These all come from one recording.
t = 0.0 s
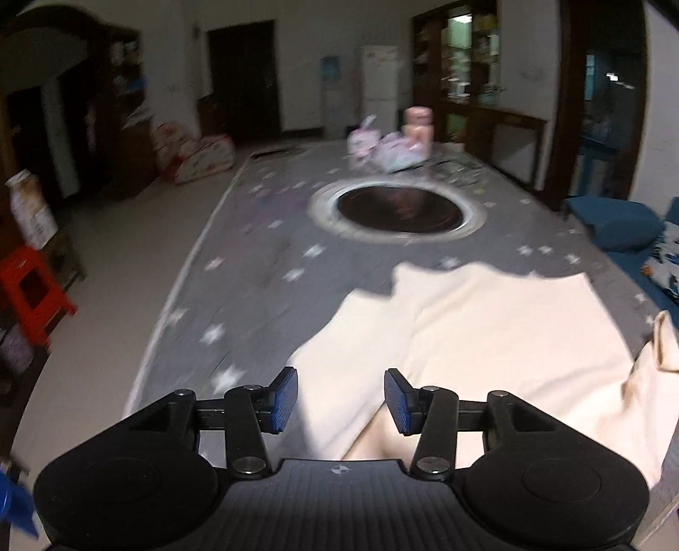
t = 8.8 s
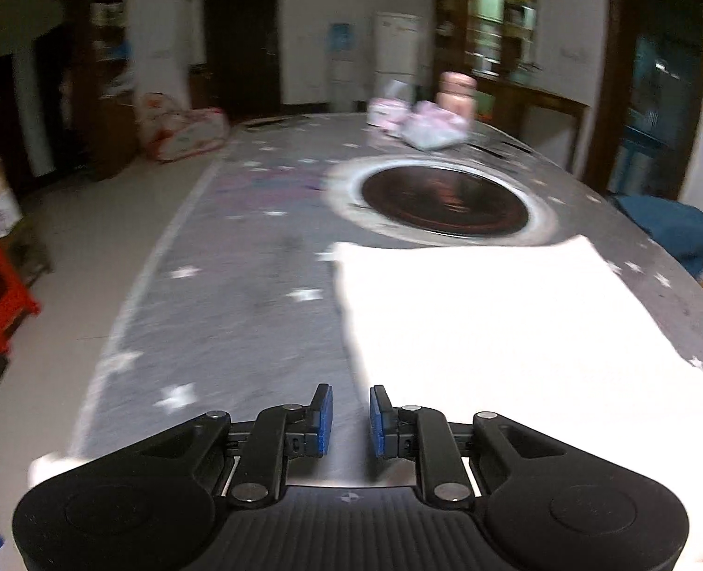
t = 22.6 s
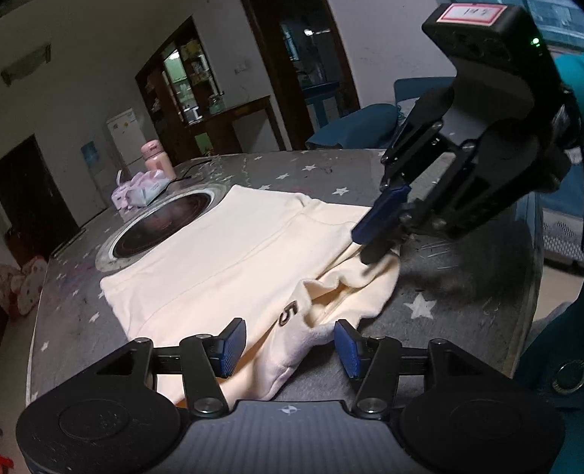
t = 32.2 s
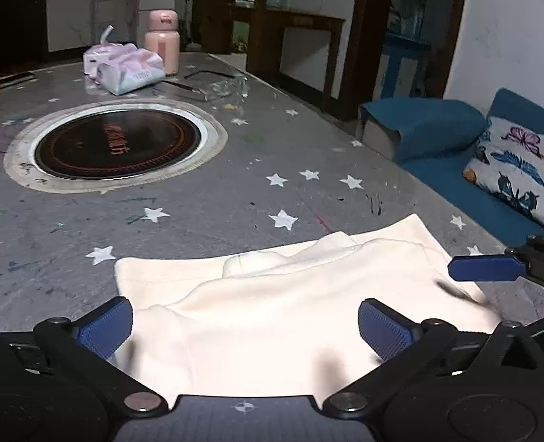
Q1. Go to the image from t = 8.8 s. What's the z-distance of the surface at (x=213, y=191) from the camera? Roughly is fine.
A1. 46 centimeters.

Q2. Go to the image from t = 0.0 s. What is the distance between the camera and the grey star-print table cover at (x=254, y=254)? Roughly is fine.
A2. 43 centimeters.

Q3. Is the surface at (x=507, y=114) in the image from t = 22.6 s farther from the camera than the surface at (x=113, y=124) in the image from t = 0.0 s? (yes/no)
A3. No.

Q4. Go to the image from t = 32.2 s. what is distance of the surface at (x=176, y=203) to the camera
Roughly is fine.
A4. 34 centimeters.

